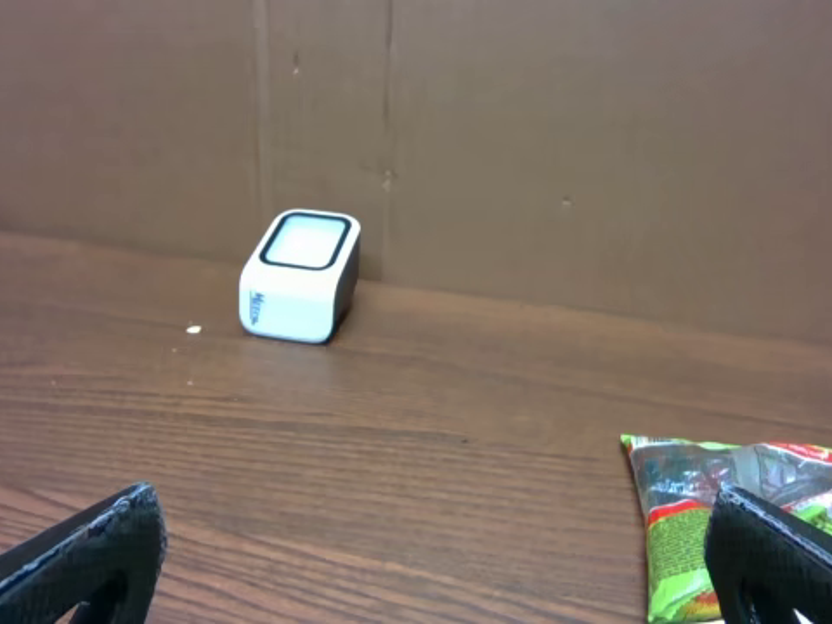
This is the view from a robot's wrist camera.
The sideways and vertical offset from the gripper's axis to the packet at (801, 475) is 0.215 m right and 0.152 m down.
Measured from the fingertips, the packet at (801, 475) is 0.322 m away.
